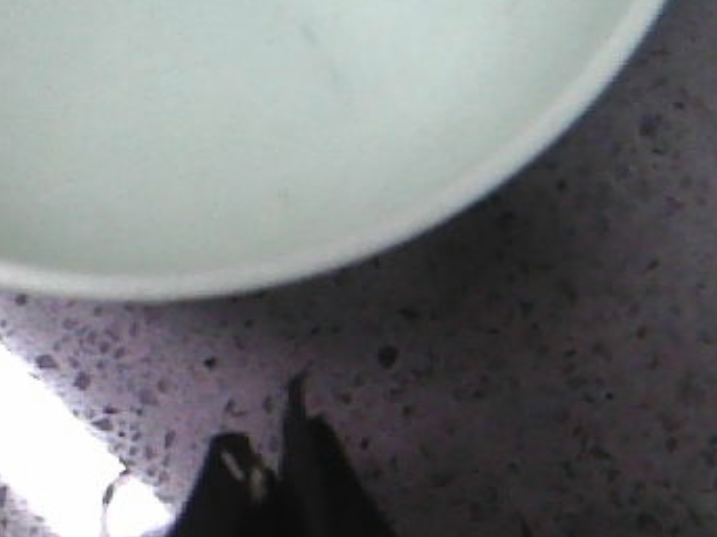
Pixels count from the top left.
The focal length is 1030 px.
Depth reading at the surface at [410, 333] (cm)?
The distance between the lens and the surface at [410, 333] is 16.7 cm.
Which is the more faraway one, the surface at [233, 174] or the surface at [707, 21]?
Between the surface at [233, 174] and the surface at [707, 21], the greater distance from the camera belongs to the surface at [707, 21].
What is the distance between the camera and the surface at [241, 151] (cm)?
The camera sees the surface at [241, 151] at a depth of 15.8 cm.
